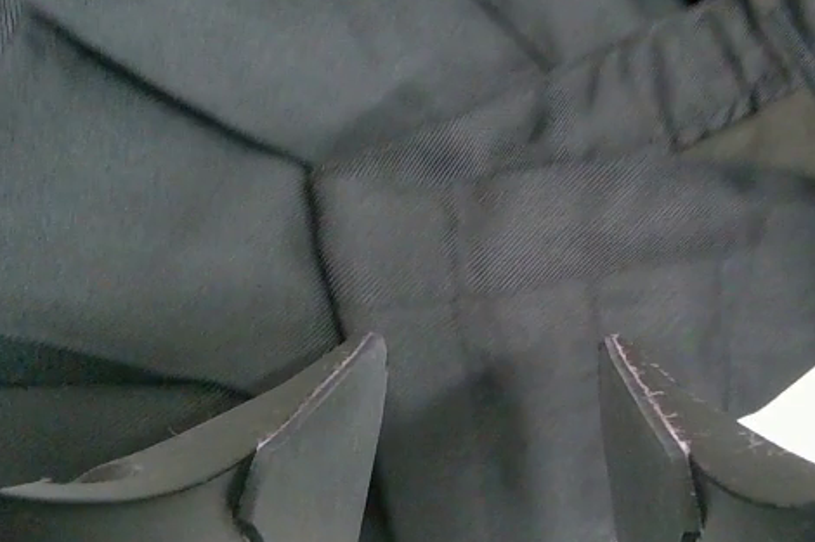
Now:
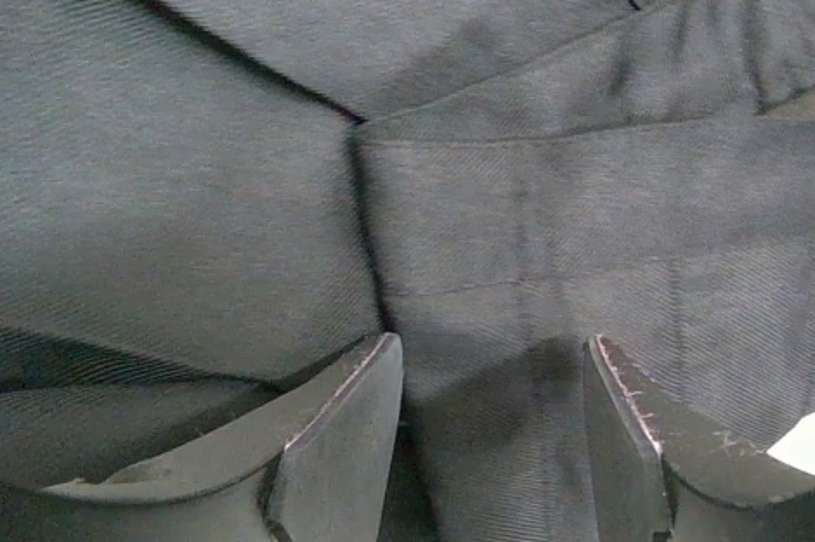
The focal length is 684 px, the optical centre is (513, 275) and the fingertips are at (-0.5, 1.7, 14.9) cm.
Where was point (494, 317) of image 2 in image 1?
[434, 331]
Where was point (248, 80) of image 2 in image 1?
[214, 140]
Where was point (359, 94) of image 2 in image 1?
[308, 147]
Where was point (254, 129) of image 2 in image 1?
[218, 178]
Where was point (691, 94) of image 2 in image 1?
[604, 138]
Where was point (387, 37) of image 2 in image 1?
[331, 100]
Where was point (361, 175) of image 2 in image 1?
[314, 210]
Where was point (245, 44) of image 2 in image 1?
[213, 110]
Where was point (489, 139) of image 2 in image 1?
[424, 178]
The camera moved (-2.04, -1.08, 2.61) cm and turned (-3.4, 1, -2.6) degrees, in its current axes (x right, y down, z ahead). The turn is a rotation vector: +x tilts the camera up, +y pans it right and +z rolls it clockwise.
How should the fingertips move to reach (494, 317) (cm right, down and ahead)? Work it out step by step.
Match in image 1: (434, 331)
Lens distortion: small
With the camera's turn undone = (434, 331) rotated by (3.4, -1, 2.6) degrees = (421, 286)
Shift in x = 421 − 494 = -73 px
Pixels from centre = 421 − 513 = -92 px
Depth = (focal length × move right − pixels from centre × move ahead) / shift = (684 × (-2.04) − (-92) × 2.61) / (-73) = (-1395.36 − (-240.12)) / (-73) = -1155.24 / (-73) = 15.8 cm
Right of the camera = (x − centre x) × depth / focal length = (494 − 513) × 15.8 / 684 = -0.4 cm
Down from the camera = (y − centre y) × depth / focal length = (317 − 275) × 15.8 / 684 = 1.0 cm
From the fingertips = (right, down, depth) − fingertips = (-0.4, 1.0, 15.8) − (-0.5, 1.7, 14.9) = (0.1, -0.7, 0.9) cm
Between the fingers? maybe
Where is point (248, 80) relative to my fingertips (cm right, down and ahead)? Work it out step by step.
Match in image 1: (214, 140)
Lens distortion: small
With the camera's turn undone = (214, 140) rotated by (3.4, -1, 2.6) degrees = (203, 82)
Shift in x = 203 − 248 = -45 px
Pixels from centre = 203 − 513 = -310 px
Depth = (focal length × move right − pixels from centre × move ahead) / shift = (684 × (-2.04) − (-310) × 2.61) / (-45) = (-1395.36 − (-809.1)) / (-45) = -586.26 / (-45) = 13.0 cm
Right of the camera = (x − centre x) × depth / focal length = (248 − 513) × 13.0 / 684 = -5.0 cm
Down from the camera = (y − centre y) × depth / focal length = (80 − 275) × 13.0 / 684 = -3.7 cm
From the fingertips = (right, down, depth) − fingertips = (-5.0, -3.7, 13.0) − (-0.5, 1.7, 14.9) = (-4.5, -5.4, -1.9) cm
Between the fingers? no
